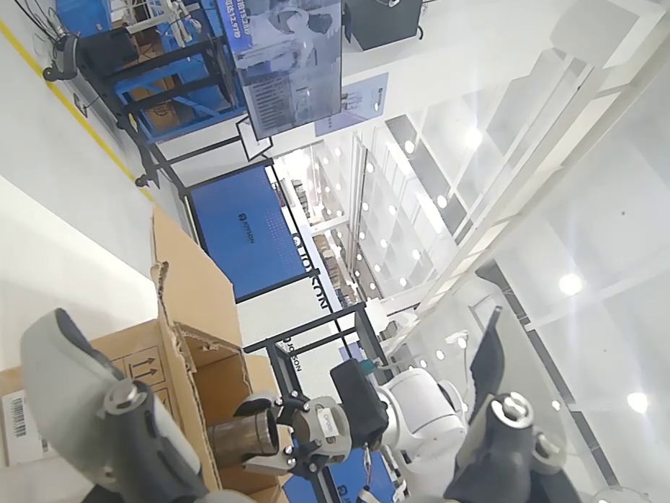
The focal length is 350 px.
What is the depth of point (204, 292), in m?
0.442
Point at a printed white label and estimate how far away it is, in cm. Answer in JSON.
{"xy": [21, 434], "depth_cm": 28.1}
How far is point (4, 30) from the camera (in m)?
1.564
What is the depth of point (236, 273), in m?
3.636
